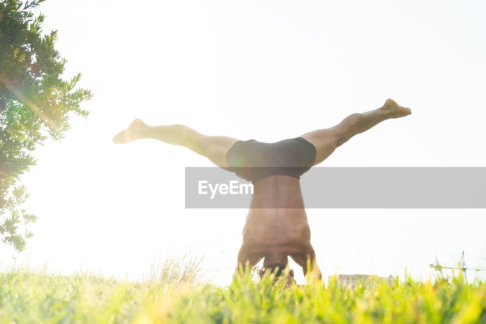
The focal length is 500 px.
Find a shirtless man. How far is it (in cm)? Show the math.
Location: (270, 182)
Endpoints: (113, 140), (410, 112)
Size in pixels = √((410 − 113)² + (140 − 112)²) = 298 px
Actual size ≈ 172.0 cm
Depth = focal length × actual size ÷ size in pixels = 500 × 172.0 ÷ 298 = 288.6 cm
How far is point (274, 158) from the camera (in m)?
2.88
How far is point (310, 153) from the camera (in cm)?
295.2
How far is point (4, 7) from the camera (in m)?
3.94
